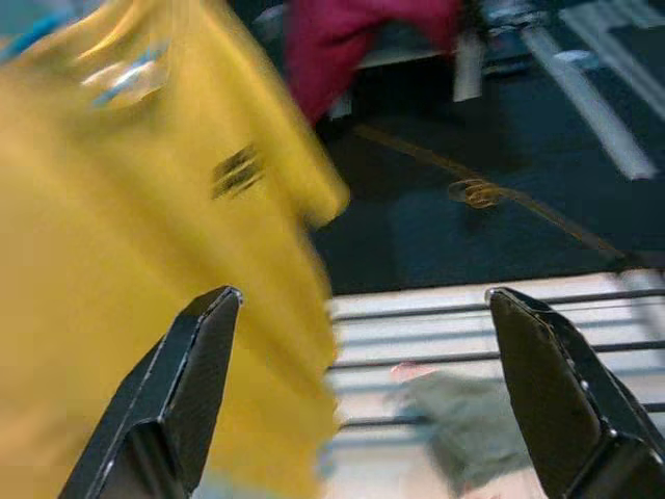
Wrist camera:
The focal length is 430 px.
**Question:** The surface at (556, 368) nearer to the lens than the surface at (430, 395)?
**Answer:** yes

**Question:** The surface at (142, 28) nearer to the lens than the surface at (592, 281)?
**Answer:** yes

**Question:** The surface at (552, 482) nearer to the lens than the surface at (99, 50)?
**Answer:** yes

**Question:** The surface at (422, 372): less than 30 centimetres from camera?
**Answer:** no

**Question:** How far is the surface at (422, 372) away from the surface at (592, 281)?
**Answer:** The vector from the surface at (422, 372) to the surface at (592, 281) has a length of 51.8 centimetres.

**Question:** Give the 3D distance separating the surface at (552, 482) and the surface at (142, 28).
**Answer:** distance from the surface at (552, 482) to the surface at (142, 28) is roughly 36.9 centimetres

